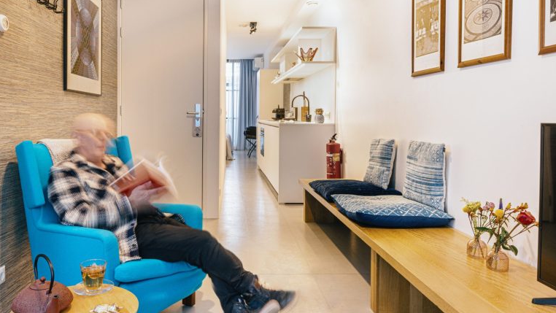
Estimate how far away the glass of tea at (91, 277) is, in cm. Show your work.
Endpoints: (92, 259), (92, 294)
True size ≈ 11.9 cm
Size in the image = 294 - 259 = 35 px
Focal length ≈ 480 px
Depth = focal length * true size / size in the image = 480 * 11.9 / 35 = 163.2 cm
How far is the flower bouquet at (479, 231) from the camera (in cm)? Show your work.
Endpoints: (478, 200), (473, 257)
True size ≈ 26.4 cm
Size in the image = sqrt((478 - 473)^2 + (257 - 200)^2) = 57 px
Depth = focal length * true size / size in the image = 480 * 26.4 / 57 = 222.3 cm
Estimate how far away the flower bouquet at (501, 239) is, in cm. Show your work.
Endpoints: (470, 222), (537, 222)
True size ≈ 28.5 cm
Size in the image = 537 - 470 = 67 px
Depth = focal length * true size / size in the image = 480 * 28.5 / 67 = 204.2 cm
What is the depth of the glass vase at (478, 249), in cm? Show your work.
Endpoints: (475, 236), (475, 258)
True size ≈ 10.3 cm
Size in the image = 258 - 236 = 22 px
Depth = focal length * true size / size in the image = 480 * 10.3 / 22 = 224.7 cm
